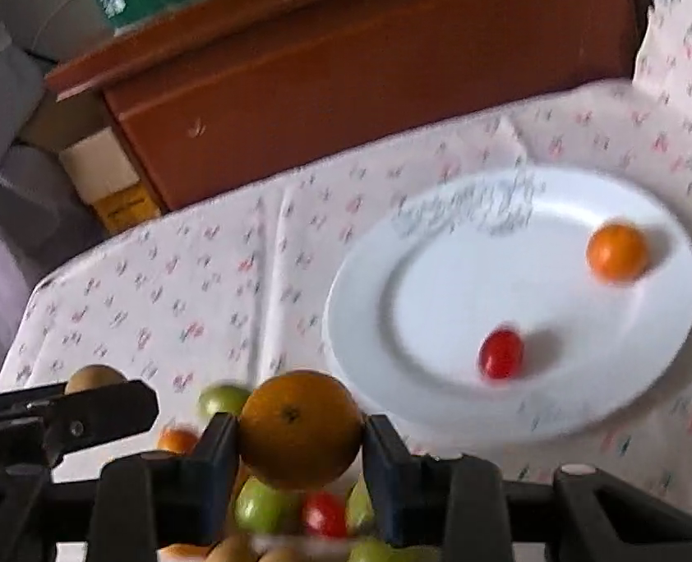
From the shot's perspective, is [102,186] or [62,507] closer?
[62,507]

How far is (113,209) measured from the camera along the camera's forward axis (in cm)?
67.3

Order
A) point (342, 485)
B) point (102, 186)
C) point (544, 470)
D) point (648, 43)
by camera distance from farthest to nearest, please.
1. point (102, 186)
2. point (648, 43)
3. point (342, 485)
4. point (544, 470)

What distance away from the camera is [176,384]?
0.365 metres

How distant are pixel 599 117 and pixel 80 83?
1.313 ft

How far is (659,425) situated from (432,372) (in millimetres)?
115

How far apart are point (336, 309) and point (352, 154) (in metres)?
0.188

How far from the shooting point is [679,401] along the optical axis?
24.1cm

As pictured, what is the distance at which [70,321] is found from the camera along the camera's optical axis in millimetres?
461

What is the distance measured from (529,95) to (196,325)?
312mm

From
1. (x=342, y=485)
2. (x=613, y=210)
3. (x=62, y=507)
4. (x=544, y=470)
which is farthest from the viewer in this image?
(x=613, y=210)

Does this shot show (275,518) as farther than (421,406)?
No

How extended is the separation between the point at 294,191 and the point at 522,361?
0.263 meters

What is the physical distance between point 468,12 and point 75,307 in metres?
0.389

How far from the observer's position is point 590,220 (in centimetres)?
34.1

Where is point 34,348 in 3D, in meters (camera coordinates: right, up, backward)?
(-0.251, -0.055, -0.447)

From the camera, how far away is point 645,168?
36.6 cm

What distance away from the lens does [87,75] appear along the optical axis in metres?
0.428

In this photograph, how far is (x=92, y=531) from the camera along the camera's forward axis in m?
0.070

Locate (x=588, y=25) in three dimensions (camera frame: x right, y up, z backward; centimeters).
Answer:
(19.1, 19.6, -42.0)

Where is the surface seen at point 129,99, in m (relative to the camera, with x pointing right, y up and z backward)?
(-0.173, 0.147, -0.457)

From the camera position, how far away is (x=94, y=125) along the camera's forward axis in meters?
0.728

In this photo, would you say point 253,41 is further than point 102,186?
No
